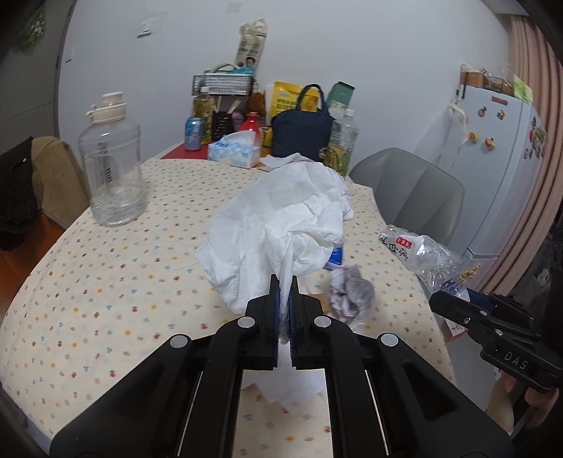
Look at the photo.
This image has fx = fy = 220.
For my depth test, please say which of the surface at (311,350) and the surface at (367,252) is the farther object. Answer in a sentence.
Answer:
Between the surface at (311,350) and the surface at (367,252), the greater distance from the camera belongs to the surface at (367,252).
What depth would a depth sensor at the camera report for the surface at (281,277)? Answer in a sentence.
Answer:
From the lens, the surface at (281,277) is about 11.0 centimeters away.
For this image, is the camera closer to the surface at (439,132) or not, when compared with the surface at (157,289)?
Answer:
no
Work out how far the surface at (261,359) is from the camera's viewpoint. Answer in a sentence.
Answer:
From the viewpoint of this photo, the surface at (261,359) is 6.4 centimeters away.
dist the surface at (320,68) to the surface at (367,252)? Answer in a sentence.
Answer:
From the surface at (320,68) to the surface at (367,252) it is 90.8 centimeters.
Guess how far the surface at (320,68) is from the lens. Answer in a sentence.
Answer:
Seen from the camera, the surface at (320,68) lies at a depth of 81.7 centimeters.
